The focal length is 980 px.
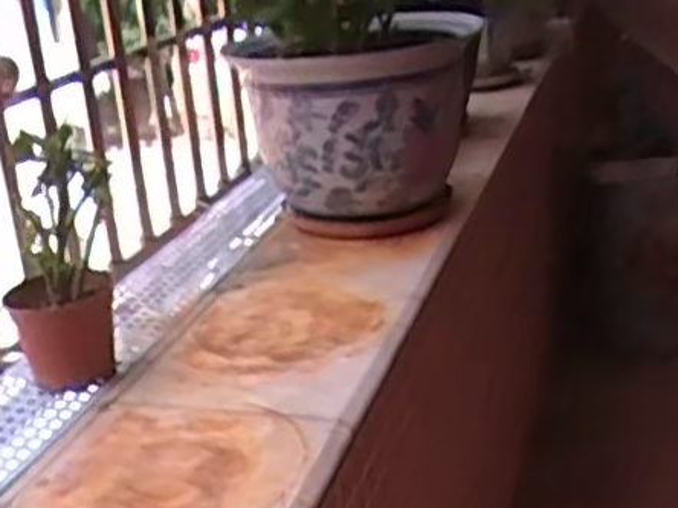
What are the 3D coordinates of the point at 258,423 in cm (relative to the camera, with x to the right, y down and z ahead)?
(-8.7, 18.3, 105.6)

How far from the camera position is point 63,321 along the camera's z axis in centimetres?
112.8

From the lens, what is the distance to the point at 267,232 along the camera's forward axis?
6.170 ft

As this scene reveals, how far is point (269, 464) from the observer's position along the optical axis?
3.195 feet

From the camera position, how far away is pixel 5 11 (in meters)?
1.265

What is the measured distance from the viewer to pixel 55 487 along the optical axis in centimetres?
96.2

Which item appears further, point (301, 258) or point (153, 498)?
point (301, 258)

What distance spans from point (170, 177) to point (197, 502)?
3.526ft

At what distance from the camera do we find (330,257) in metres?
1.607

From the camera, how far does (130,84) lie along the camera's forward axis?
5.512ft

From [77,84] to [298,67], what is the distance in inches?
14.42

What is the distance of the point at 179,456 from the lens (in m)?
0.997

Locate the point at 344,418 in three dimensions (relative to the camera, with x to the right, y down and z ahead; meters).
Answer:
(0.006, 0.177, 1.049)

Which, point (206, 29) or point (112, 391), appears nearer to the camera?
point (112, 391)

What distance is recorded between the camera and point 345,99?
158.0 cm

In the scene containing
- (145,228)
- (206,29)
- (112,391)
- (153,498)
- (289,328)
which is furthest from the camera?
(206,29)

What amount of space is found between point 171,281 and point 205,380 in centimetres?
51.2

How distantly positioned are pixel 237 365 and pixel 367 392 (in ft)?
0.610

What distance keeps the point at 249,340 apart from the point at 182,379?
12.0cm

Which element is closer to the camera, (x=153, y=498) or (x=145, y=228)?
(x=153, y=498)

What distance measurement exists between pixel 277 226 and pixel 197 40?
18.51 inches

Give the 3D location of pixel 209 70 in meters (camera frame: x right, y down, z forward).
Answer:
(-0.283, -0.401, 2.143)

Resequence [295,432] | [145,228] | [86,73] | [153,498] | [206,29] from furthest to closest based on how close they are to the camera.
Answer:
[206,29], [145,228], [86,73], [295,432], [153,498]
